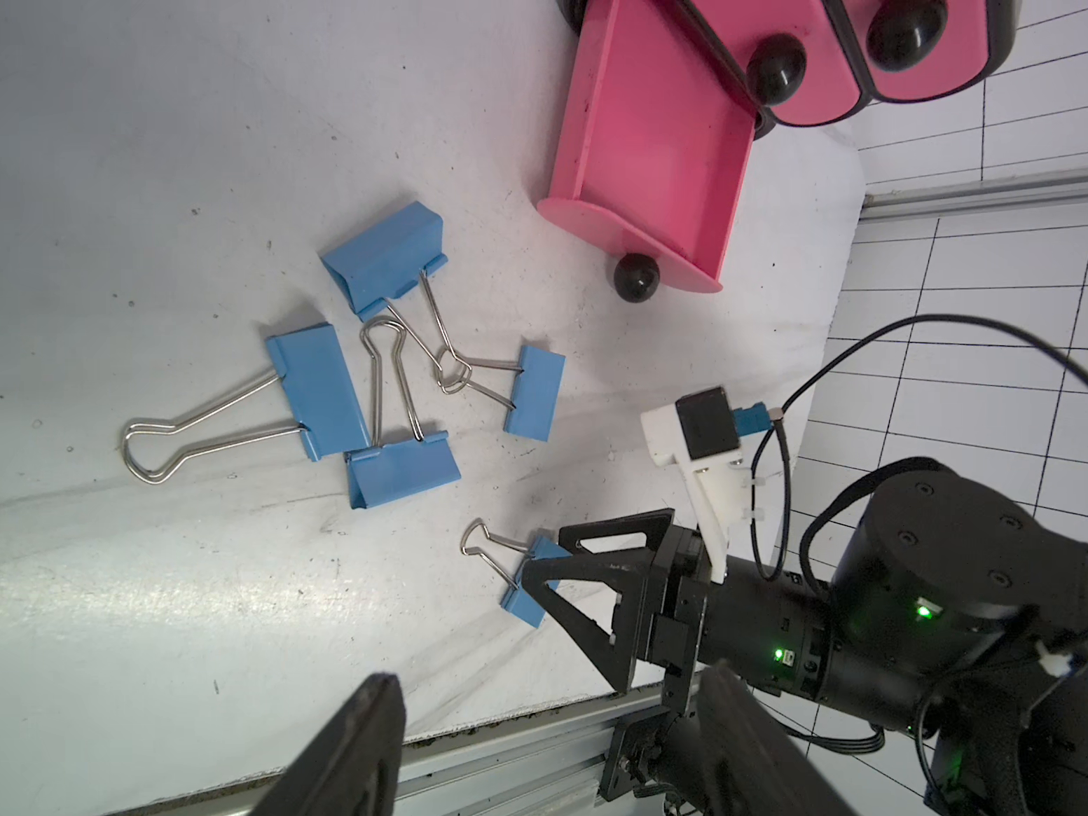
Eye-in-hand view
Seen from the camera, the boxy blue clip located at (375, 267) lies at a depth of 200 millimetres.
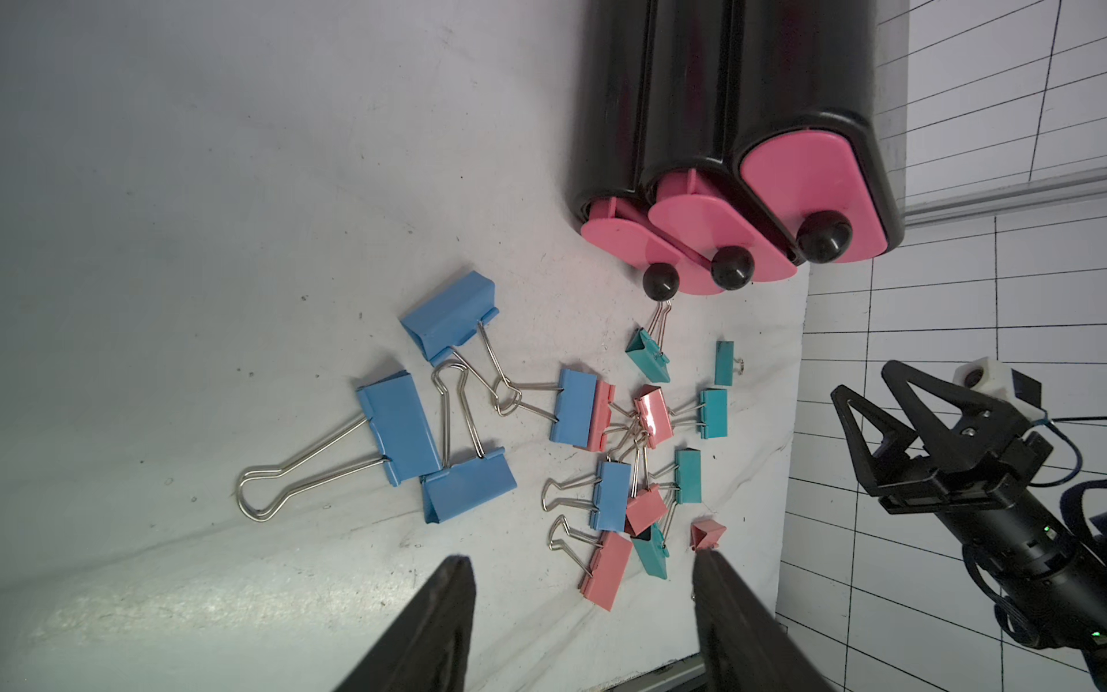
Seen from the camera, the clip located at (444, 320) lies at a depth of 210 millimetres.
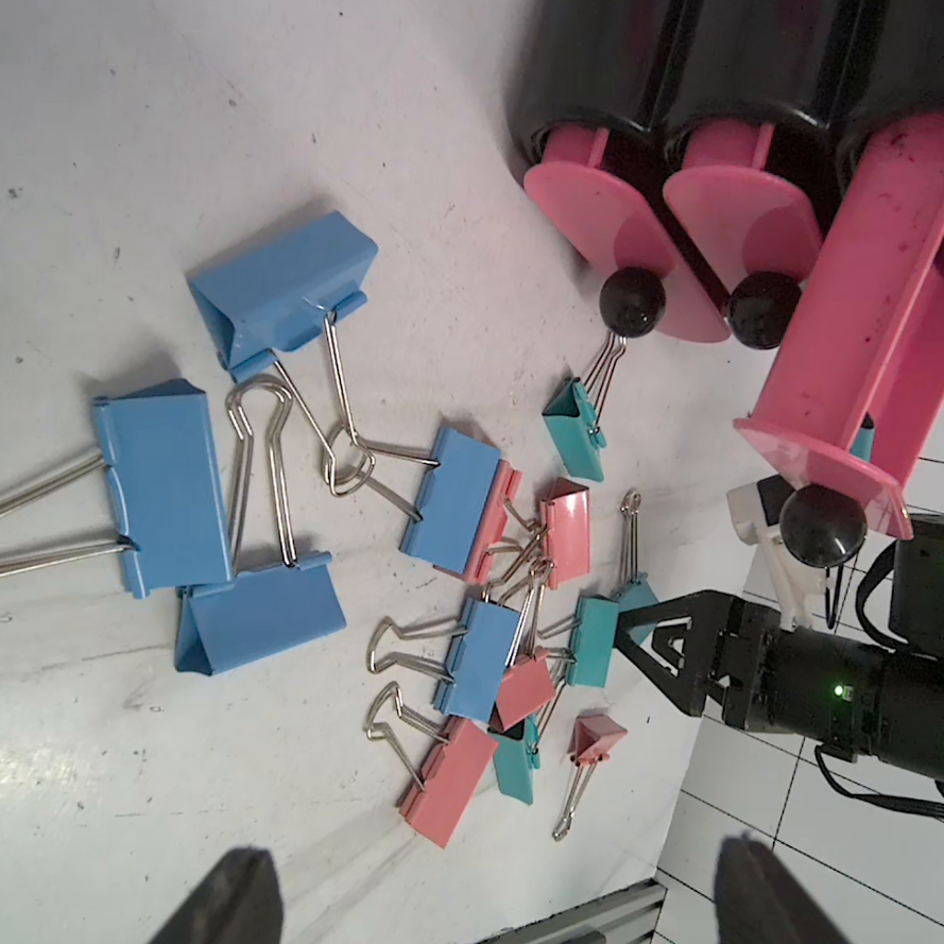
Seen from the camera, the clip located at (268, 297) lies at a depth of 194 millimetres.
